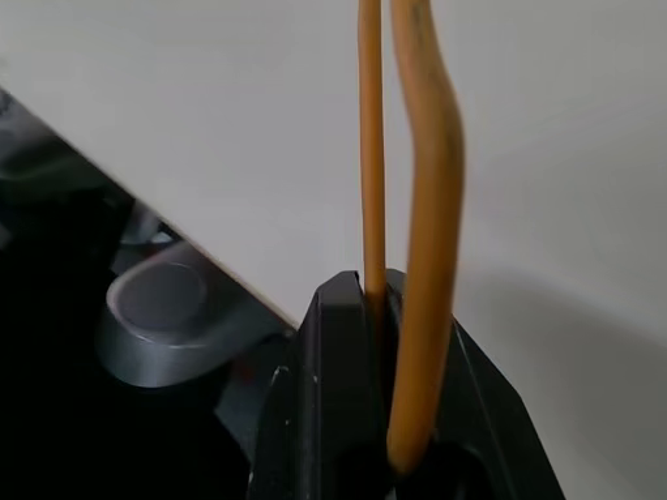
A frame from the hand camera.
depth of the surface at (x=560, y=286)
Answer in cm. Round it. about 12 cm
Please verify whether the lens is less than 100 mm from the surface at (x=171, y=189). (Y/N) N
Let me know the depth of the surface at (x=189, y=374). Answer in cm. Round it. about 31 cm
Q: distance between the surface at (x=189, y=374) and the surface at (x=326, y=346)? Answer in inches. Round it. about 10 in
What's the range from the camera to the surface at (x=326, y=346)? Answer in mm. about 68 mm
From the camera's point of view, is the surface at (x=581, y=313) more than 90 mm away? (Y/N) Y
